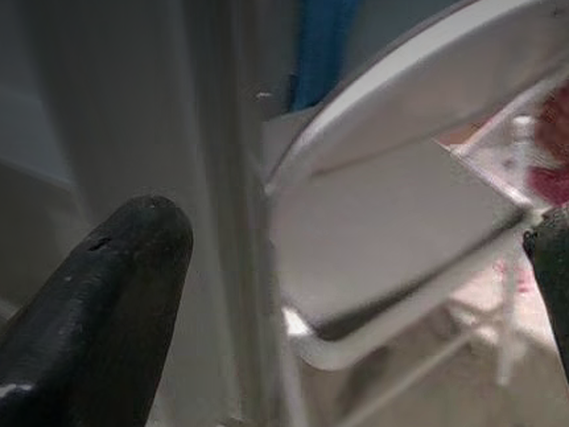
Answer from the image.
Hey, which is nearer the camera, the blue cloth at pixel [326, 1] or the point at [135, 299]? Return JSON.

{"result": "point at [135, 299]"}

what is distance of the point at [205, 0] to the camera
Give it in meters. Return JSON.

{"result_m": 0.291}

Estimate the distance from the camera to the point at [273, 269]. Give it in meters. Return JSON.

{"result_m": 0.446}

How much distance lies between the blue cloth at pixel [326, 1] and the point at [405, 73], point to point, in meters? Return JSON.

{"result_m": 0.484}

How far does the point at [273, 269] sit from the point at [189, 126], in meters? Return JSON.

{"result_m": 0.161}

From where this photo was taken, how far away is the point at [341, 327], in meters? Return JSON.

{"result_m": 0.549}

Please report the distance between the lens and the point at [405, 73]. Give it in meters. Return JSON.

{"result_m": 0.307}

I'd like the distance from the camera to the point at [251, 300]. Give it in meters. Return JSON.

{"result_m": 0.465}

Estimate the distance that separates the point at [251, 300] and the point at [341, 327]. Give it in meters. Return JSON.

{"result_m": 0.128}

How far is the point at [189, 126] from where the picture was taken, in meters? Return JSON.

{"result_m": 0.330}

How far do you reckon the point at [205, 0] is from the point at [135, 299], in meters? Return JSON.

{"result_m": 0.251}

